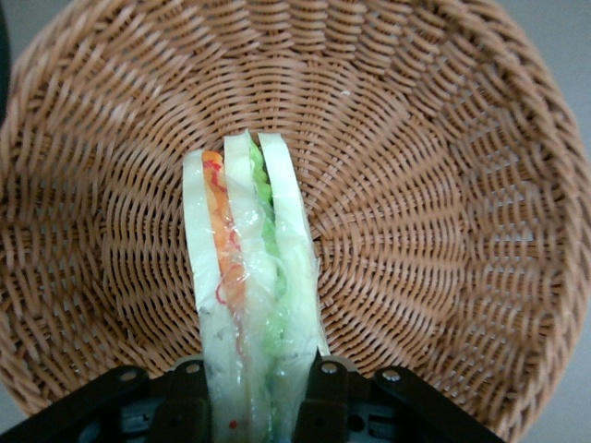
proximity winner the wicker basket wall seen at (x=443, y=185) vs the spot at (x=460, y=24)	The spot at (x=460, y=24)
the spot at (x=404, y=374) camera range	4.4 in
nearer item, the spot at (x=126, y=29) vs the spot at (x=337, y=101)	The spot at (x=126, y=29)
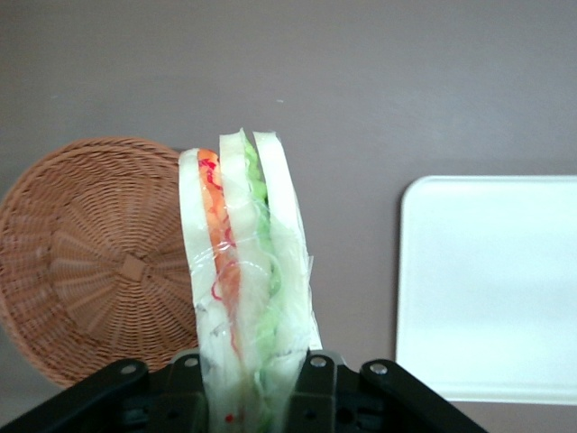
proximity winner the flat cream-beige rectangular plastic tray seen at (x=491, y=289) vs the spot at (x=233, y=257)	The spot at (x=233, y=257)
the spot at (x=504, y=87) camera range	15.1 in
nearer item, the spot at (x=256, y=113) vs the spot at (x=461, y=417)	The spot at (x=461, y=417)
